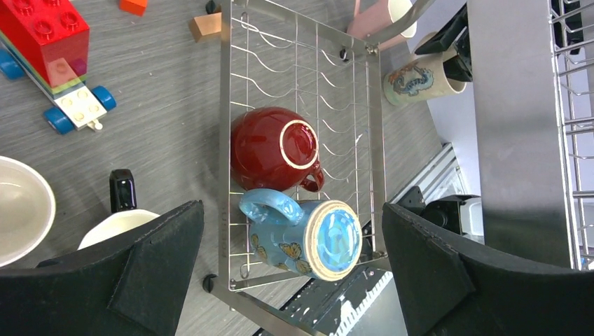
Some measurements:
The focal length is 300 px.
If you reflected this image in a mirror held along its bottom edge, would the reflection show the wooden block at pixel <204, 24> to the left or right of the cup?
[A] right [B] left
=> [B] left
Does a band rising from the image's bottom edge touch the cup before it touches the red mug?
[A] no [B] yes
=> [B] yes
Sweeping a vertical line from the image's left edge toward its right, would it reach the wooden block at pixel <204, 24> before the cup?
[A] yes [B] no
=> [A] yes
